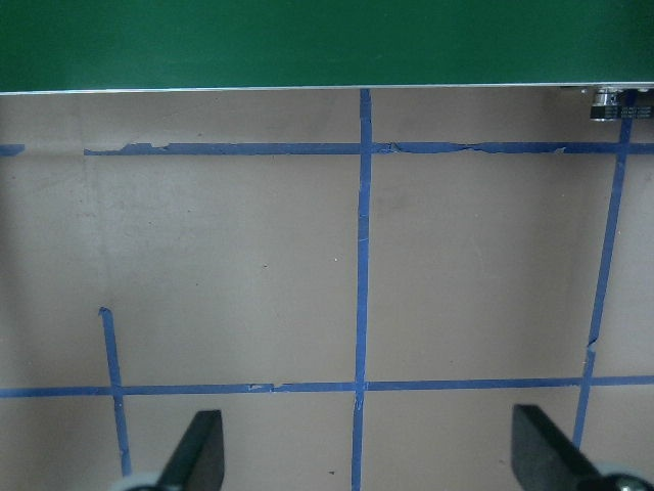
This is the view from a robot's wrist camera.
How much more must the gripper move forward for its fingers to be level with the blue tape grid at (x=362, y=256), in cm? About 29.6 centimeters, forward only.
